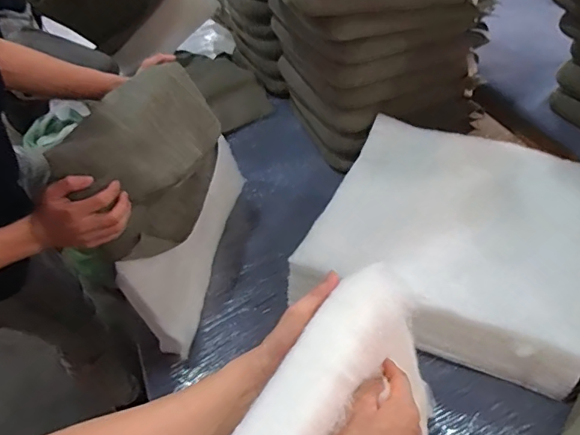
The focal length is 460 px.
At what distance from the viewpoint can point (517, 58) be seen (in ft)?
4.377

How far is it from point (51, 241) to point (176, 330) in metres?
0.275

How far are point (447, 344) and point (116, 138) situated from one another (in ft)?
2.191

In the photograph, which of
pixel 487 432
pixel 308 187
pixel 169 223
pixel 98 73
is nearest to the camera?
pixel 487 432

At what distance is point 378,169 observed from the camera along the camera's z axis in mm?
1046

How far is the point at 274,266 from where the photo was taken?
107.2cm

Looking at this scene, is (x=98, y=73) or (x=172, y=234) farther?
(x=98, y=73)

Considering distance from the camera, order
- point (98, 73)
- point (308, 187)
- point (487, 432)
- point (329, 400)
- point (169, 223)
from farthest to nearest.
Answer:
point (308, 187)
point (98, 73)
point (169, 223)
point (487, 432)
point (329, 400)

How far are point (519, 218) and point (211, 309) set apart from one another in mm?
680

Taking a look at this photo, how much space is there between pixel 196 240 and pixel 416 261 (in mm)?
466

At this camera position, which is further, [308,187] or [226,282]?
[308,187]

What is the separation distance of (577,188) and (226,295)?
811mm

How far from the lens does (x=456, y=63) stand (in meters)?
1.190

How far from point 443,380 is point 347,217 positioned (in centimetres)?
36.9

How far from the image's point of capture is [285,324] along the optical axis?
485 millimetres

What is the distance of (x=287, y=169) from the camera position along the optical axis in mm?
1284

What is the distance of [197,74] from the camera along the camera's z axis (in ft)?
5.090

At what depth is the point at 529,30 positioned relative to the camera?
1.430m

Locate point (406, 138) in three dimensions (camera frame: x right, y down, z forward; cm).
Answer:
(28.1, -19.1, 108.8)

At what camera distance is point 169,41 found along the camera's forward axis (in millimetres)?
1703

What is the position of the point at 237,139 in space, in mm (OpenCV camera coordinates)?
(-158, -235, 1400)

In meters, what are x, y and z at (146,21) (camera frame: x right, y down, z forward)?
(-0.494, -0.677, 1.627)

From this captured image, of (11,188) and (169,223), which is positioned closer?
(11,188)
